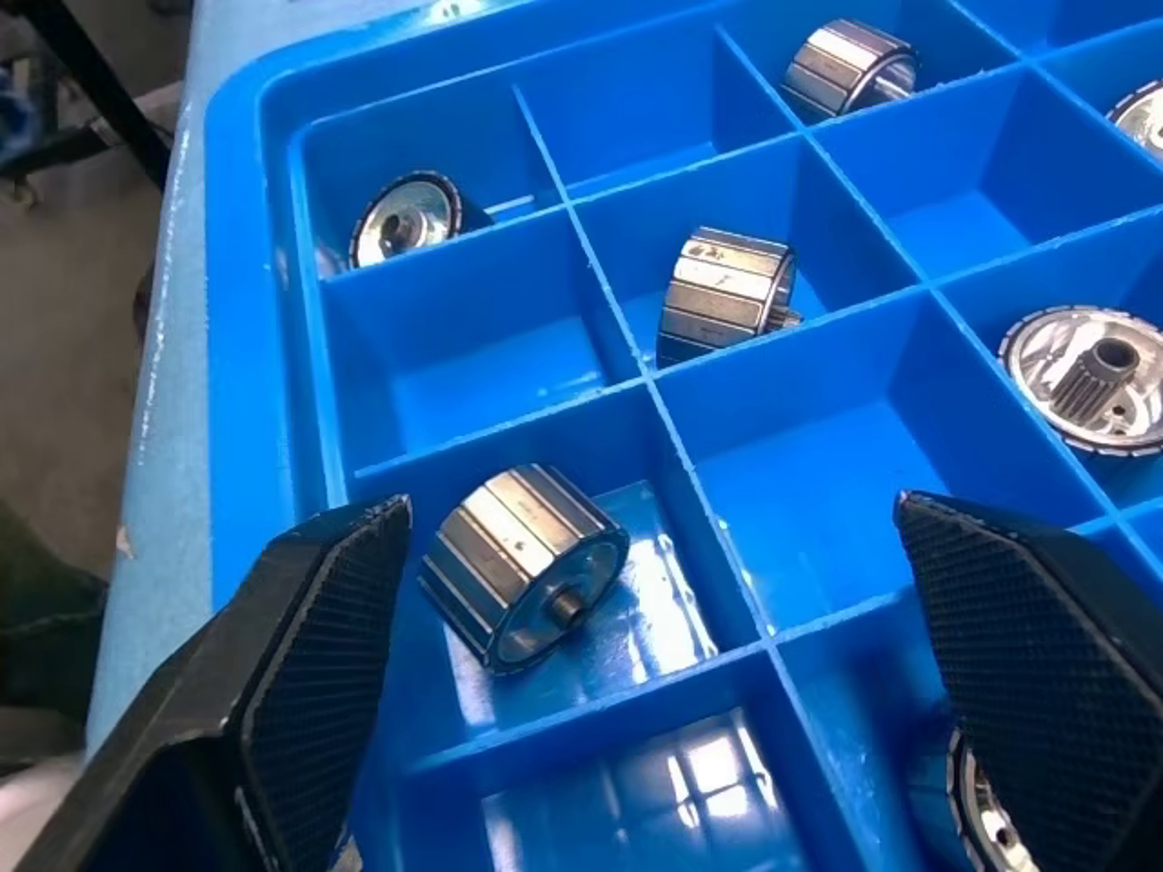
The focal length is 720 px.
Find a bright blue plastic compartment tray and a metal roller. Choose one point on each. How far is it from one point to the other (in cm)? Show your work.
Bright blue plastic compartment tray: pixel (729, 713), depth ≈ 12.8 cm
Metal roller: pixel (527, 554), depth ≈ 11.7 cm
Difference in the image plane ≈ 4.7 cm
Depth difference = 12.8 - 11.7 = 1.1 cm
Distance = sqrt(difference in the image plane^2 + depth difference^2) = sqrt(4.7^2 + 1.1^2) = 4.8 cm
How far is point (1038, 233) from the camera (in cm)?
17.5
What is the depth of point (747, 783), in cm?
12.2
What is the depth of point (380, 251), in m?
0.169
